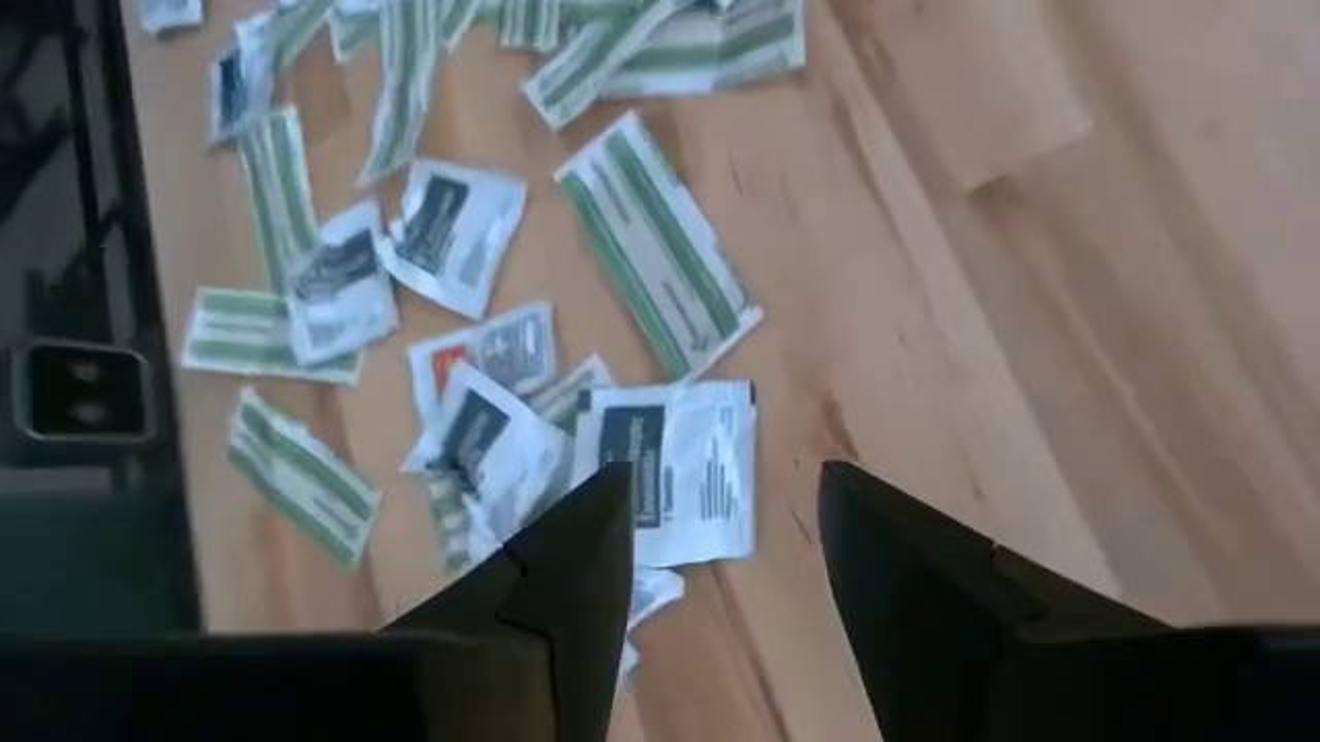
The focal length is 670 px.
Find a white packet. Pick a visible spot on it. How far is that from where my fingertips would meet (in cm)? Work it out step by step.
Where the fingertips would meet: at (737, 485), depth ≈ 10.9 cm
White packet: at (681, 473), depth ≈ 19.1 cm
Forward = object depth − fingertip depth = 19.1 − 10.9 = 8.2 cm
Right of the fingertips ≈ -0.8 cm
Down from the fingertips ≈ 1.0 cm
Distance = √(forward² + right² + down²) = √(8.2² + (-0.8)² + 1.0²) = 8.3 cm
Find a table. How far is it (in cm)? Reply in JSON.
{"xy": [1073, 310], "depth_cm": 16.4}
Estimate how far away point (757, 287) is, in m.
0.20
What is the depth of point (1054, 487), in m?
0.16
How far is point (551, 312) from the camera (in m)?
0.22
